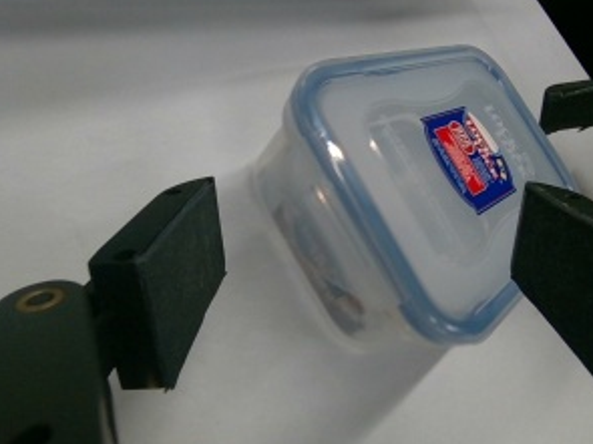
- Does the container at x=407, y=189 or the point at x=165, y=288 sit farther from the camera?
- The container at x=407, y=189.
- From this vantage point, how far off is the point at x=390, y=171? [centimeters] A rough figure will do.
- Approximately 13 centimeters.
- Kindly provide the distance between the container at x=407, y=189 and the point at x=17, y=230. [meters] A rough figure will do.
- Around 0.11 meters.
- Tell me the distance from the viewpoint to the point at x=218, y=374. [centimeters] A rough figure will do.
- 13 centimeters from the camera.
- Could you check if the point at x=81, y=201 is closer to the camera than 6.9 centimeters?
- No.
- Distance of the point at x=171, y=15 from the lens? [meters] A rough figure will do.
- It's roughly 0.18 meters from the lens.
